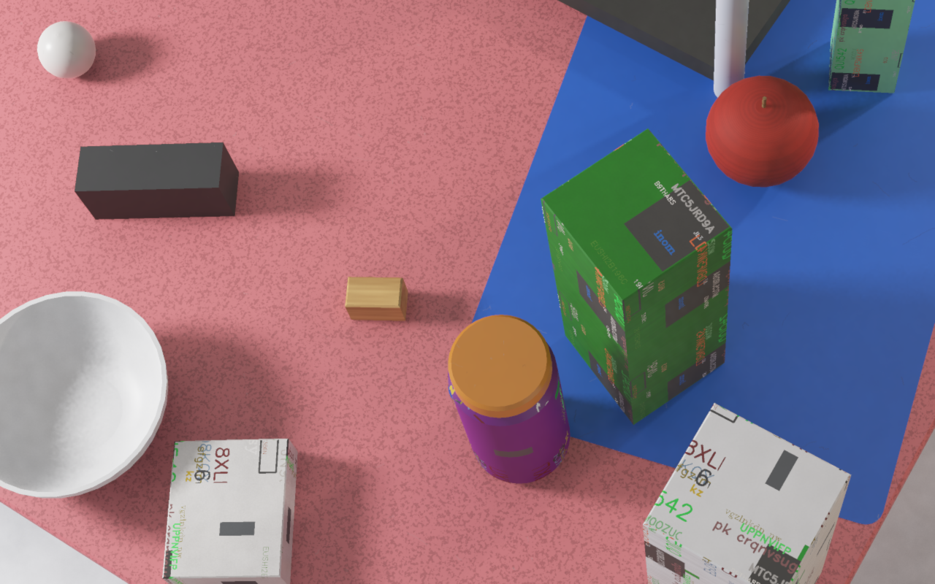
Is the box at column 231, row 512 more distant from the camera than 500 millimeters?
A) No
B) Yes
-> B
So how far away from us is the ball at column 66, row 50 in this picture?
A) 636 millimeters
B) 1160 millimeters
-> B
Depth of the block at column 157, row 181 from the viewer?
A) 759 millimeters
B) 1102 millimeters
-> B
